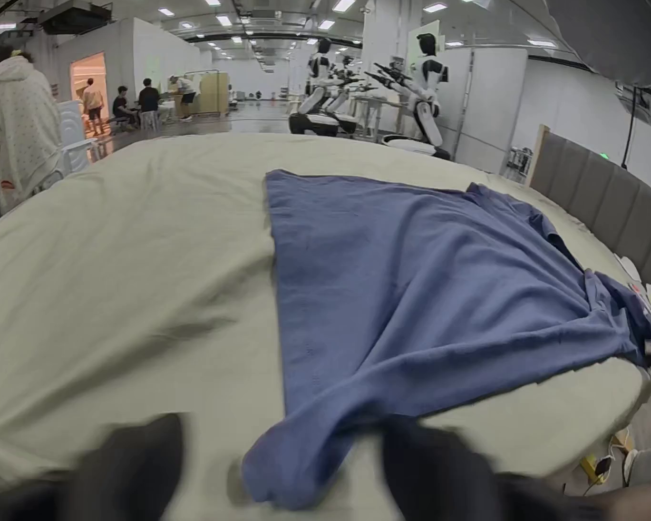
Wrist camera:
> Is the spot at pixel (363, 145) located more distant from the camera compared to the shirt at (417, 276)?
Yes.
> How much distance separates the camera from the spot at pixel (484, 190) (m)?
0.549 m.
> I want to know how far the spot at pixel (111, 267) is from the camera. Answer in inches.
8.1 in.
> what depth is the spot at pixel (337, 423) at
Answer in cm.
11.3 cm.
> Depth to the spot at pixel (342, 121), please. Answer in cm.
469.7 cm.
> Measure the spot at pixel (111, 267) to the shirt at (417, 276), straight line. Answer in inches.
11.7 in.
